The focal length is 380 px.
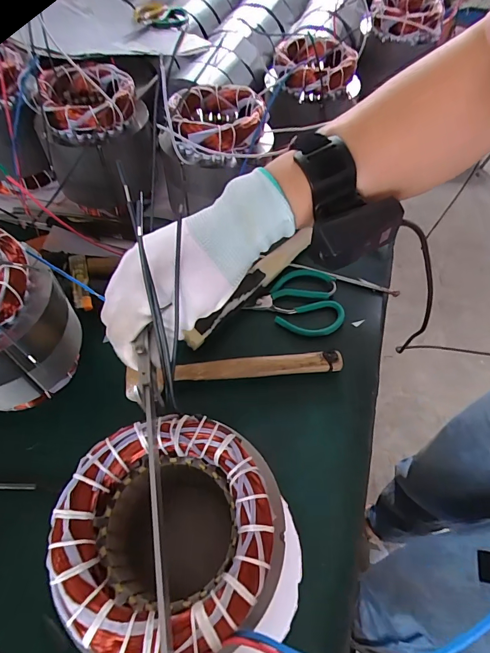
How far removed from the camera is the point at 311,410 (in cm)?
48.0

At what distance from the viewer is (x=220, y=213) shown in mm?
269

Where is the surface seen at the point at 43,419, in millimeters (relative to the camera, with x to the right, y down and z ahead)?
(-239, 111, 447)

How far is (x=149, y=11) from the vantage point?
74.0 cm

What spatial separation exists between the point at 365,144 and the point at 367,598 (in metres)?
0.71

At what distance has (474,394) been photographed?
49.59 inches

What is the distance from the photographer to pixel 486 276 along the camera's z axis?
1718 millimetres

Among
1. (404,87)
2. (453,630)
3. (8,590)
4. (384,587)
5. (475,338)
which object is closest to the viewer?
(404,87)

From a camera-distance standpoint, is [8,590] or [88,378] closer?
[8,590]

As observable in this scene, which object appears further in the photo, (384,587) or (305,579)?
(384,587)

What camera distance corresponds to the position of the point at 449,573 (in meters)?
0.47

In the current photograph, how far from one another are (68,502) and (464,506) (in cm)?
61.6

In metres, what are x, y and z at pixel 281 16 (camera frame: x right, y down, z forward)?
(0.087, -0.752, 0.912)

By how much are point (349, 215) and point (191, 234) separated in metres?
0.11

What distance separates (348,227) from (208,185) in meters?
0.30

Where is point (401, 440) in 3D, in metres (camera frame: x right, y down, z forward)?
(0.499, 0.364, 1.200)

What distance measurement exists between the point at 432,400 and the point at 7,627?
1276 millimetres

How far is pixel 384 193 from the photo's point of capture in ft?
0.94

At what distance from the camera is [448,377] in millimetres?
1314

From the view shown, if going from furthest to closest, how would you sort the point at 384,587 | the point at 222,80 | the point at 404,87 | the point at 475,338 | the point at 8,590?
the point at 475,338
the point at 222,80
the point at 384,587
the point at 8,590
the point at 404,87

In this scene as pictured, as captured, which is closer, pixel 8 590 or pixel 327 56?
pixel 8 590

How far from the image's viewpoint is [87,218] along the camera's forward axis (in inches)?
24.04

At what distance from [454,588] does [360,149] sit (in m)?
0.51
